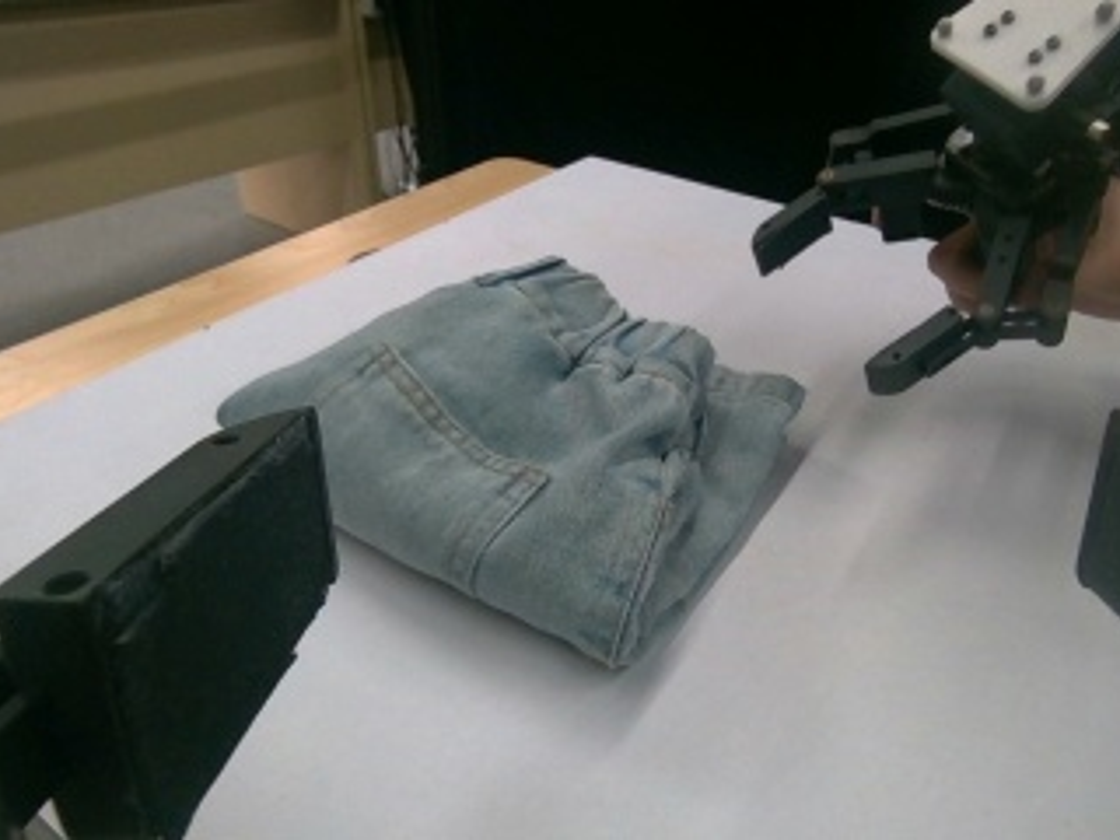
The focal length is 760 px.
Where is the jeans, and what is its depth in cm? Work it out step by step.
Position in the image: (554, 446)
Opposite edges: (343, 338), (731, 542)
Apparent size = sqrt((731 - 343)**2 + (542 - 338)**2) = 438 px
Real size ~ 17.6 cm
Distance = focal length * real size / apparent size = 760 * 17.6 / 438 = 30.5 cm
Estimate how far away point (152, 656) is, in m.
0.061
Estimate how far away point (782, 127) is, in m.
1.081
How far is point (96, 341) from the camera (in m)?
0.448
